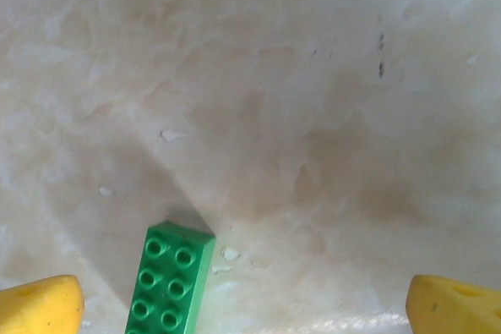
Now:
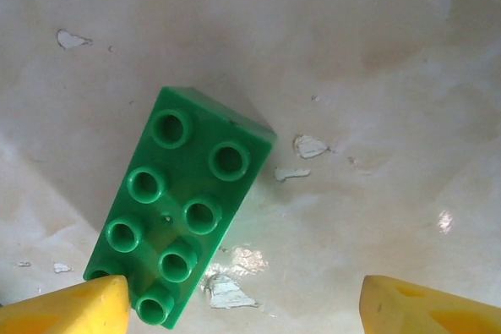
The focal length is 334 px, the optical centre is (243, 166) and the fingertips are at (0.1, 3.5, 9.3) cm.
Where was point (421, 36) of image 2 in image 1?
[281, 199]
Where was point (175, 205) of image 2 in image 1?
[163, 286]
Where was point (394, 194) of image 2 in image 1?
[275, 282]
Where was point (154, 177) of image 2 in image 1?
[150, 273]
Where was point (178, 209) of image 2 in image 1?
[165, 288]
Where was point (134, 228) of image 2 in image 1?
[145, 304]
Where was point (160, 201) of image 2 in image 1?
[156, 286]
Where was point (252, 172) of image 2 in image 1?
[196, 262]
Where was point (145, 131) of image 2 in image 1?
[143, 250]
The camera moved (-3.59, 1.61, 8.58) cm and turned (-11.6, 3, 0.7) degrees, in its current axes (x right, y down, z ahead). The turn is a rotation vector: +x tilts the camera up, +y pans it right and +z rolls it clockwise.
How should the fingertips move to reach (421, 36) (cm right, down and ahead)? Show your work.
Match in image 1: (281, 199)
Lens distortion: small
Without the rotation = (281, 199) rotated by (11.6, -3, -0.7) degrees = (263, 131)
Disparity in x = 263 - 421 = -158 px
Pixels from centre = 263 - 243 = 20 px
Depth = (focal length × move right - pixels from centre × move ahead) / disparity = (334 × (-3.59) - 20 × 8.58) / (-158) = (-1199.06 - 171.6) / (-158) = -1370.66 / (-158) = 8.7 cm
Right of the camera = (x - centre x) × depth / focal length = (421 - 243) × 8.7 / 334 = 4.6 cm
Down from the camera = (y - centre y) × depth / focal length = (36 - 166) × 8.7 / 334 = -3.4 cm
Offset = (right, down, depth) - fingertips = (4.6, -3.4, 8.7) - (0.1, 3.5, 9.3) = (4.5, -6.9, -0.6) cm
If I closed now, would that point be between the fingertips? no
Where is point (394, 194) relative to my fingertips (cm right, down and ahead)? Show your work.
Match in image 1: (275, 282)
Lens distortion: small
Without the rotation = (275, 282) rotated by (11.6, -3, -0.7) degrees = (257, 210)
Disparity in x = 257 - 394 = -137 px
Pixels from centre = 257 - 243 = 14 px
Depth = (focal length × move right - pixels from centre × move ahead) / disparity = (334 × (-3.59) - 14 × 8.58) / (-137) = (-1199.06 - 120.12) / (-137) = -1319.18 / (-137) = 9.6 cm
Right of the camera = (x - centre x) × depth / focal length = (394 - 243) × 9.6 / 334 = 4.3 cm
Down from the camera = (y - centre y) × depth / focal length = (194 - 166) × 9.6 / 334 = 0.8 cm
Offset = (right, down, depth) - fingertips = (4.3, 0.8, 9.6) - (0.1, 3.5, 9.3) = (4.2, -2.7, 0.3) cm
If I closed now, would that point be between the fingertips? no
